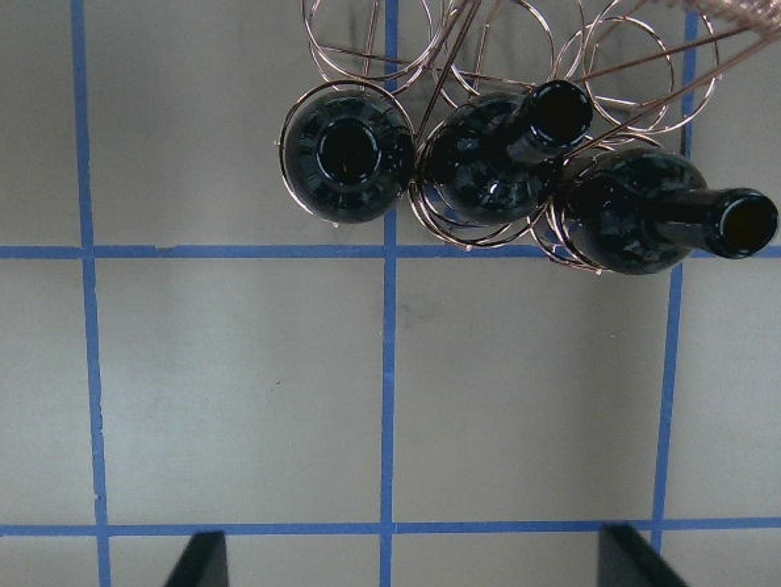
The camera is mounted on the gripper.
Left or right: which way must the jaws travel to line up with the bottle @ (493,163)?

right

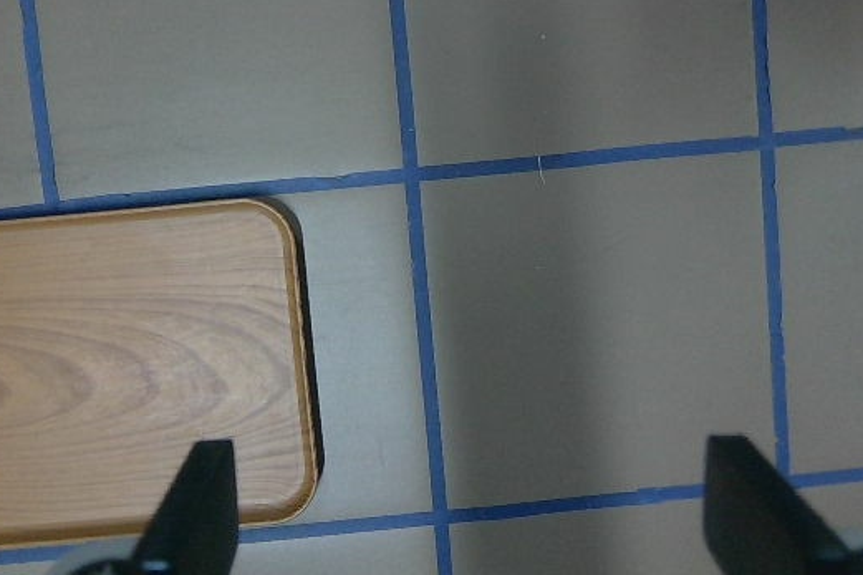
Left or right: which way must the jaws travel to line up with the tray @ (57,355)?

left

